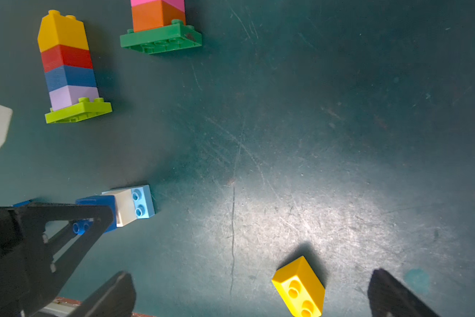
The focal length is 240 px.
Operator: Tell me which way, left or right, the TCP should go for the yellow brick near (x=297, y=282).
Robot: I'm going with right.
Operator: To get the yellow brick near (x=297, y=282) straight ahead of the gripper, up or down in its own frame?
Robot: It's down.
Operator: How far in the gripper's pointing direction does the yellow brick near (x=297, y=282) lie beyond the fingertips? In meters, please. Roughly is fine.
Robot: That'd be 0.06 meters.
